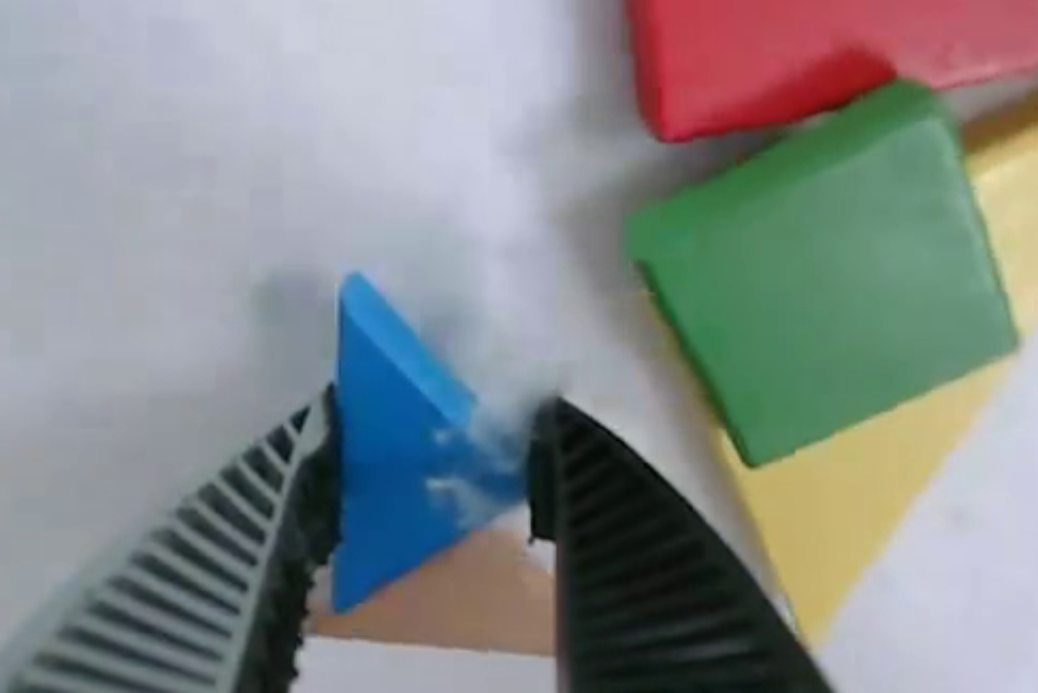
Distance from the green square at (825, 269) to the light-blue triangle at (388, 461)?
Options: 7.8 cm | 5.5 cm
5.5 cm
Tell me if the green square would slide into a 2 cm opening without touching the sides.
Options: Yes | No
No
